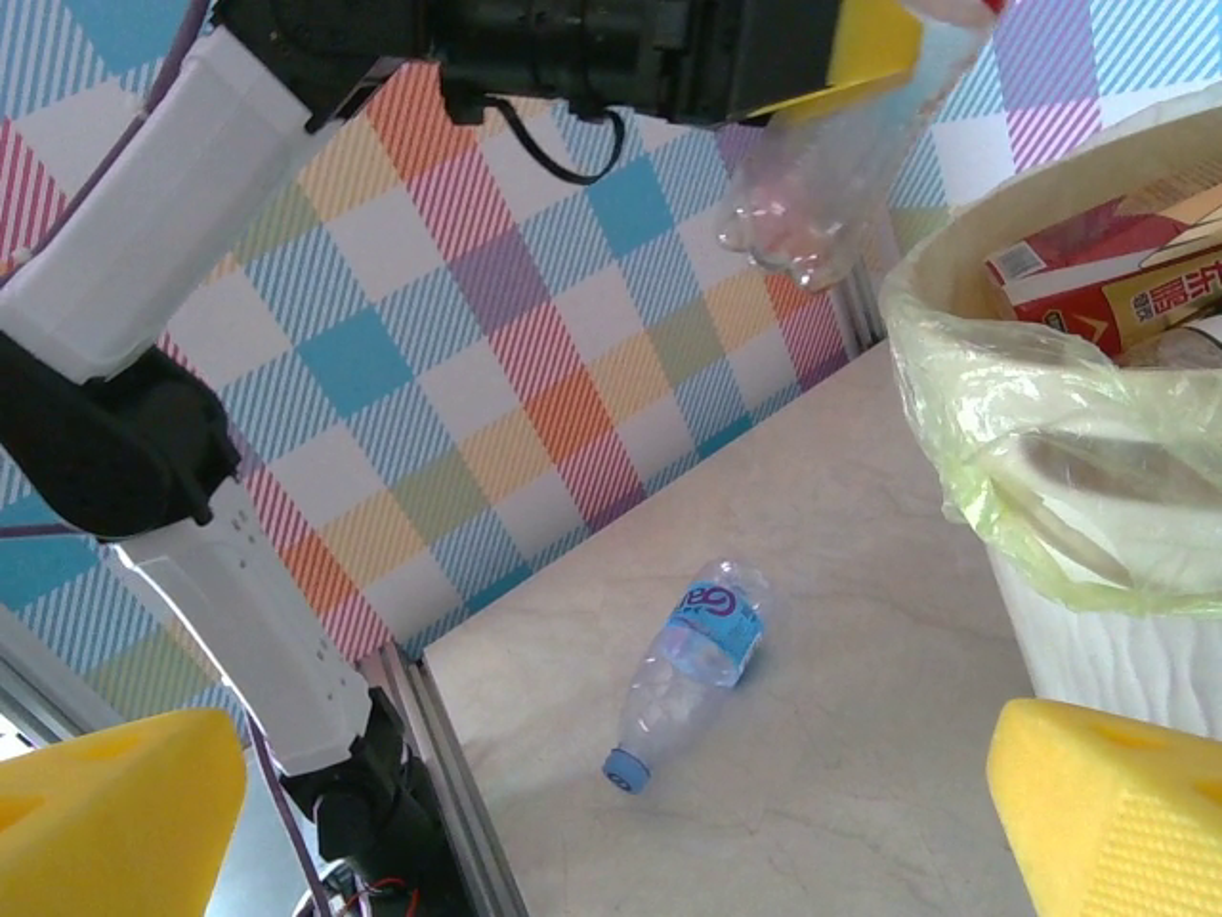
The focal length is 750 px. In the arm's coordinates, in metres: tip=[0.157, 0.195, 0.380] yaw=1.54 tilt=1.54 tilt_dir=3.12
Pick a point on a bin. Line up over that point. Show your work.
Bin: pixel (1079, 463)
Spot straight below the gripper: below the picture
Error right in the picture ≈ 0.125 m
Error up in the picture ≈ 0.148 m
Picture right, in the arm's axes = (cos(yaw), sin(yaw)) = (cos(1.54), sin(1.54)) = (0.031, 1.000)
Picture up, in the arm's axes = (-sin(yaw), cos(yaw)) = (-1.000, 0.031)
Move = error right · picture right + error up · picture up = 0.125 · (0.031, 1.000) + 0.148 · (-1.000, 0.031) = (-0.144, 0.130) m
Goal = tip + move = (0.157, 0.195) + (-0.144, 0.130) = (0.013, 0.325) m
Distance to move = √((-0.144)² + 0.130²) = 0.194 m
Lined up before the move (within 0.02 m)? 0.194 ≥ 0.02, so no
